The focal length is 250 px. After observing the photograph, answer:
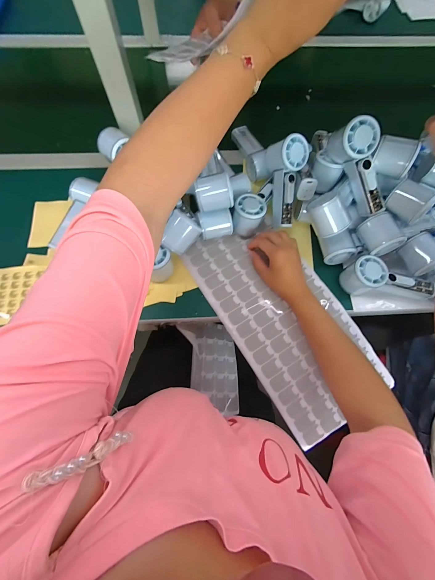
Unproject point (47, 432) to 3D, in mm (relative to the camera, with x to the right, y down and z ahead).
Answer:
(-94, 79, 137)

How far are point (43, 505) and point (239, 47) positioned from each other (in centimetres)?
38.5

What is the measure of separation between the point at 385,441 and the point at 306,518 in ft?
0.483

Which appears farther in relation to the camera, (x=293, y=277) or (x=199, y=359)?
(x=199, y=359)

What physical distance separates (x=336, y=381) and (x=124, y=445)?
309 mm

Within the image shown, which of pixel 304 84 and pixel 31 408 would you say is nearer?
pixel 31 408

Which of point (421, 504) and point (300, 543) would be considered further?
point (421, 504)

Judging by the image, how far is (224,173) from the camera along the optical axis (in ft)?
1.317

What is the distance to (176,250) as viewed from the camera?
42.9 cm

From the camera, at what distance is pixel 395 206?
41.6 cm

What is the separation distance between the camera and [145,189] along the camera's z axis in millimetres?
225

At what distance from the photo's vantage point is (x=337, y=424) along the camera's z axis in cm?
42.2

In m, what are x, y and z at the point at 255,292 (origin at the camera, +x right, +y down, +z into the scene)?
(0.069, 0.005, 0.454)

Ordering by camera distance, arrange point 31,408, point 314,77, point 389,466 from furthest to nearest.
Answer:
point 314,77, point 389,466, point 31,408

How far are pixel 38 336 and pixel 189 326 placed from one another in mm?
380

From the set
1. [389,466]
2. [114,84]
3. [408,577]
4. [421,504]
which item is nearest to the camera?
[408,577]

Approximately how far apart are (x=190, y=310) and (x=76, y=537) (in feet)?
1.120

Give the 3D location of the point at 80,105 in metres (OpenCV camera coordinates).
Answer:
(-0.892, -1.199, 1.614)

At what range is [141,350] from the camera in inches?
24.64

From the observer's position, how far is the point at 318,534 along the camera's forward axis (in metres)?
0.214

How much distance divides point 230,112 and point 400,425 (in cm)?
43.4

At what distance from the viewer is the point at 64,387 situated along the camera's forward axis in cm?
15.1

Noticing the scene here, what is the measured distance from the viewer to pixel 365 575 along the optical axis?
19.5 cm
